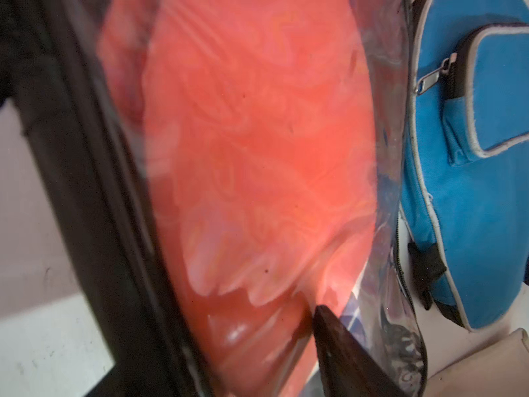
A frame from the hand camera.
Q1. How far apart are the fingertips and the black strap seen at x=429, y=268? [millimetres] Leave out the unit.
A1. 195

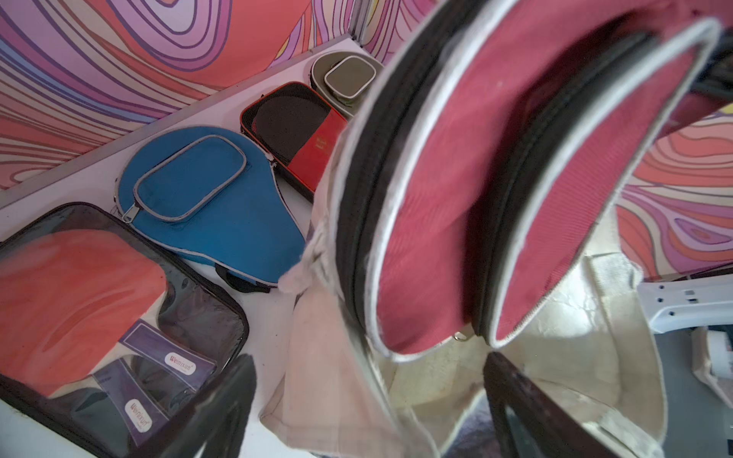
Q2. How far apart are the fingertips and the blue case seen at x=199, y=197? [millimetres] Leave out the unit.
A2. 373

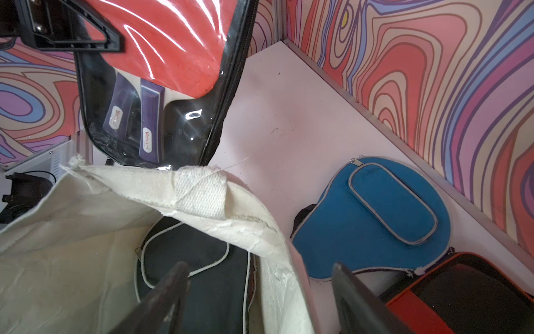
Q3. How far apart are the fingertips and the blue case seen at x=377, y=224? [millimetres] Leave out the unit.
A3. 326

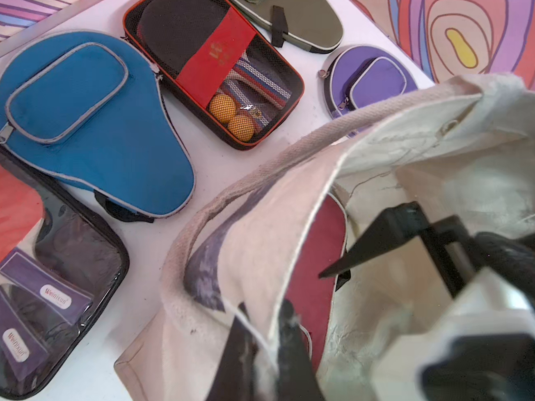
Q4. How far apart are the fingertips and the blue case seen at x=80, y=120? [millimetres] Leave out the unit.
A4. 360

